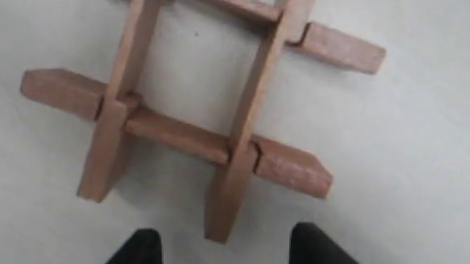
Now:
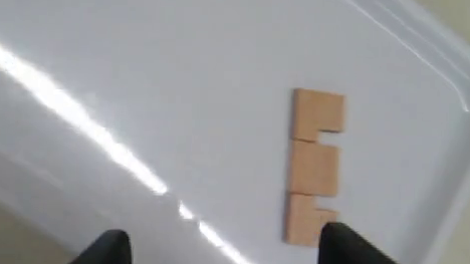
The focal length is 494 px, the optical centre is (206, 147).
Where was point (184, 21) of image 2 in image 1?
out of view
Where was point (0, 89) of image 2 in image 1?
out of view
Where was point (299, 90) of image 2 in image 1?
out of view
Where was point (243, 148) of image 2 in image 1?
out of view
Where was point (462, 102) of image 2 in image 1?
out of view
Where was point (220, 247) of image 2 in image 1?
out of view
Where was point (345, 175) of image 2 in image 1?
out of view
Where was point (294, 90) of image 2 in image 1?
out of view
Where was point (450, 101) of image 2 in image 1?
out of view
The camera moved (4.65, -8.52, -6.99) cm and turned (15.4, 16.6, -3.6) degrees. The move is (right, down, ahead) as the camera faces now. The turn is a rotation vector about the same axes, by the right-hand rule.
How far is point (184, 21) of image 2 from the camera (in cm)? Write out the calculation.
Same point in image 1: out of view, so can't triangulate
Depth by eye ≈ 23.5 cm
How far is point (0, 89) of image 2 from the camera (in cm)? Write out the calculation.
Same point in image 1: out of view, so can't triangulate
Depth by eye ≈ 21.0 cm
